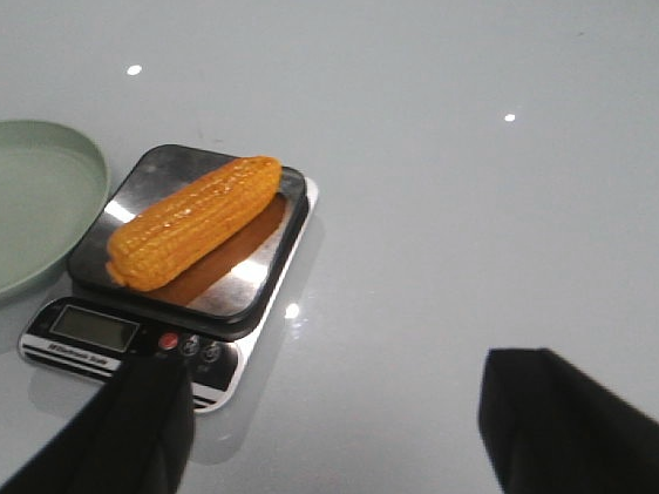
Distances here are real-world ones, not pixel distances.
Question: What's the as-the-crow-flies distance from the point at (409, 454) to the point at (446, 25)?
Answer: They're about 18.6 inches apart.

Question: How much distance lies between the point at (544, 40) and the point at (284, 371), point to point?
Answer: roughly 17.9 inches

Question: Estimate, in the real 3D scene, the distance from the point at (470, 414) to the point at (48, 70).
Answer: Roughly 20.8 inches in a straight line.

Question: Of the two, the point at (48, 70) and the point at (284, 371), which is closest to the camera?
Answer: The point at (284, 371) is the nearer one.

Question: Camera distance of the point at (131, 150)?
Answer: Looks like 20.2 inches.

Question: What depth would a depth sensor at the camera report for the point at (470, 414)?
Answer: The point at (470, 414) sits about 14.0 inches away.

